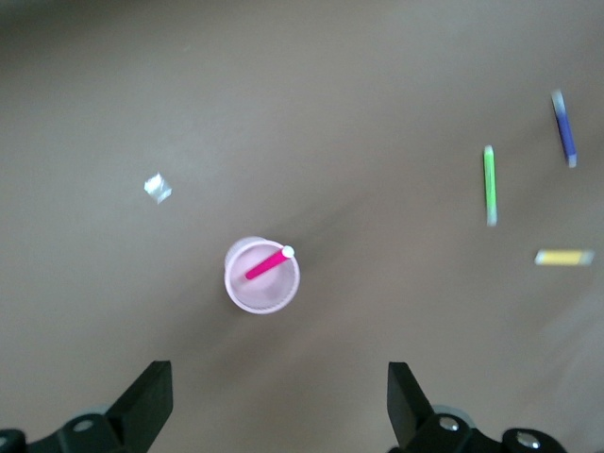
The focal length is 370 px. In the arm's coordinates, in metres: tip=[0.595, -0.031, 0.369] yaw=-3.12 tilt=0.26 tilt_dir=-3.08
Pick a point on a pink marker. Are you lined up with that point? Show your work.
Pink marker: at (286, 252)
Going straight down, the gripper lands at: (234, 264)
Offset right in the image ~ 0.061 m
Offset up in the image ~ 0.015 m
Image right, in the arm's axes = (cos(yaw), sin(yaw)) = (cos(-3.12), sin(-3.12)) = (-1.000, -0.022)
Image up, in the arm's axes = (-sin(yaw), cos(yaw)) = (0.022, -1.000)
Move = offset right * image right + offset up * image up = 0.061 * (-1.000, -0.022) + 0.015 * (0.022, -1.000) = (-0.061, -0.016) m
New position = tip + move = (0.595, -0.031) + (-0.061, -0.016) = (0.534, -0.047) m
Length of the move = sqrt((-0.061)**2 + (-0.016)**2) = 0.063 m
Lined up (within 0.02 m)? 0.063 >= 0.02, so no
